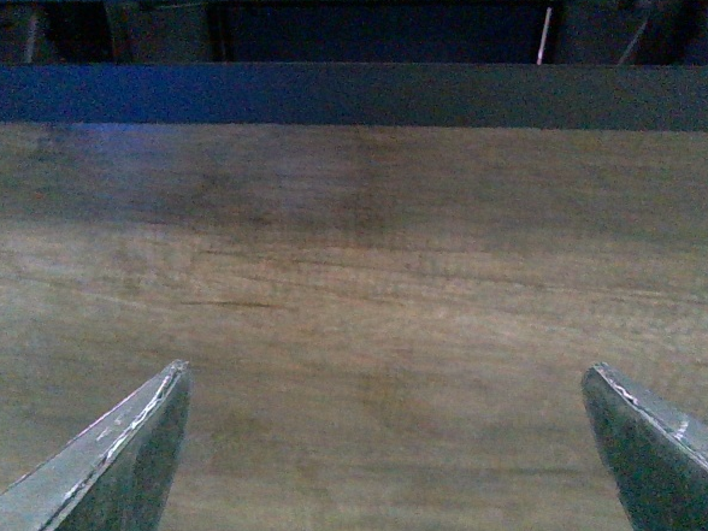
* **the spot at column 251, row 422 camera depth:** 347 millimeters
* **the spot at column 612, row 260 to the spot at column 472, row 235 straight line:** 80 millimeters
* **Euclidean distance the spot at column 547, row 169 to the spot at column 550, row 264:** 56 millimeters
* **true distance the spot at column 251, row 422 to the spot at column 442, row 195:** 214 millimeters
